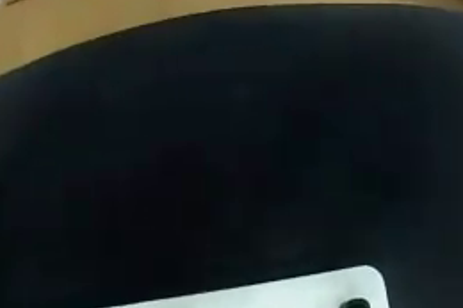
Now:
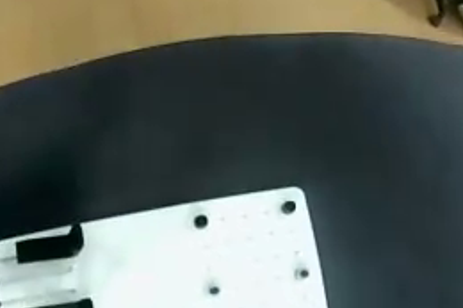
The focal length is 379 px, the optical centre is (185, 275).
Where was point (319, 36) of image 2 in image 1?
[387, 10]
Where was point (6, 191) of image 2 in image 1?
out of view
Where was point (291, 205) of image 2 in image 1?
[359, 306]
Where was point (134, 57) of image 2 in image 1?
[94, 48]
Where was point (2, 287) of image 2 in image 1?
out of view
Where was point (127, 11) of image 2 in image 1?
hidden
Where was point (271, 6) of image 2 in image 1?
hidden
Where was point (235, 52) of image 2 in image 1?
[256, 29]
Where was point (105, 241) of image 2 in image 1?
out of view
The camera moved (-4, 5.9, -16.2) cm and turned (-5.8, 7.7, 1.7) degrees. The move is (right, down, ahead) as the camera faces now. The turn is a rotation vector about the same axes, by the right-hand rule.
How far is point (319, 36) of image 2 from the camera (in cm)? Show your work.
Match in image 1: (387, 10)
Lens distortion: too large to triangulate
Depth ≈ 35.4 cm
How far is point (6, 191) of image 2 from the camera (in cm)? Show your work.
Match in image 1: out of view, so can't triangulate
Depth ≈ 34.1 cm
